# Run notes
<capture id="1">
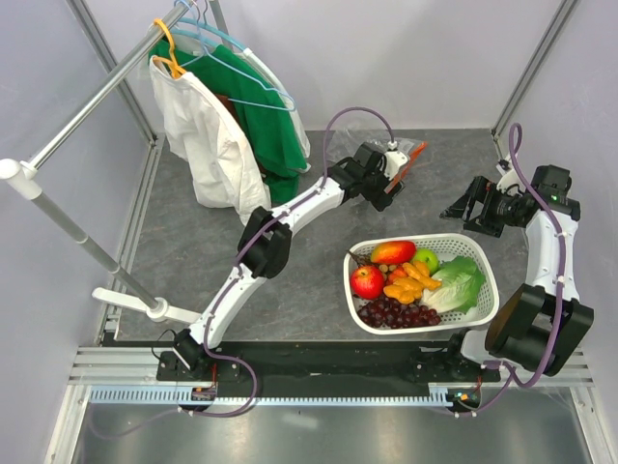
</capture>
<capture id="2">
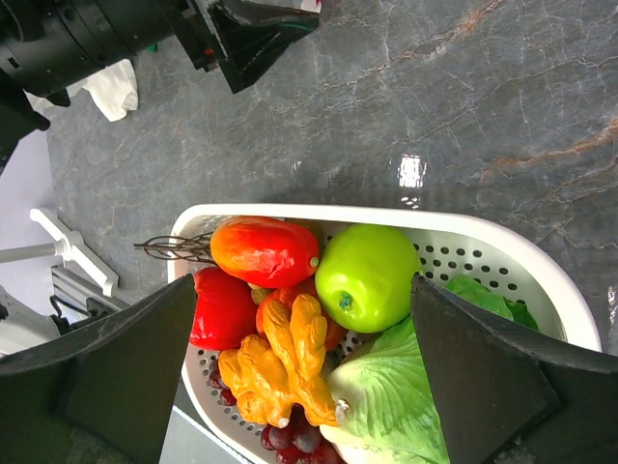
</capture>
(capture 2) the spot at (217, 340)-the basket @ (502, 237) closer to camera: the basket @ (502, 237)
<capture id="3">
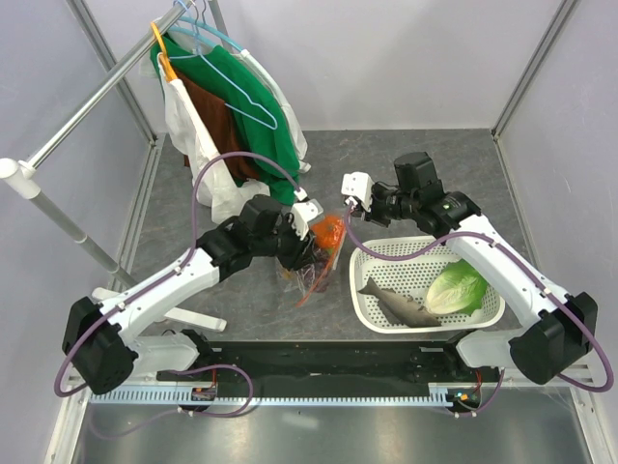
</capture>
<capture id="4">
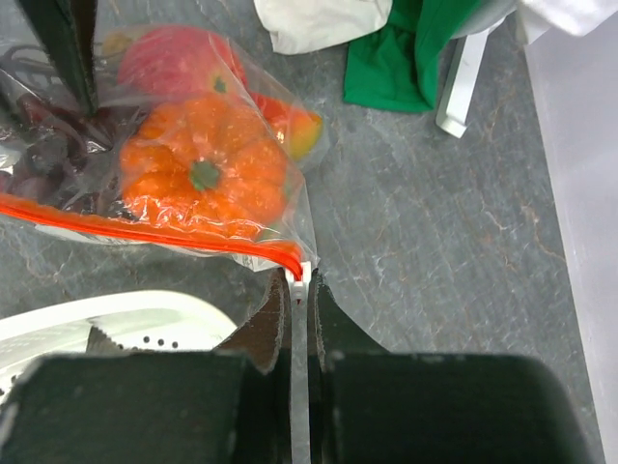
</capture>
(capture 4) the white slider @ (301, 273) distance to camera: 13.5cm
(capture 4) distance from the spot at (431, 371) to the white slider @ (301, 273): 10.4cm
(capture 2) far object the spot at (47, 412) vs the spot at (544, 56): the spot at (544, 56)
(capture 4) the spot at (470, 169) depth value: 47.5cm
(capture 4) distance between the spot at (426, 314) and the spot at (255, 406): 41.9cm
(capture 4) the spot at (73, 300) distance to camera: 31.1cm
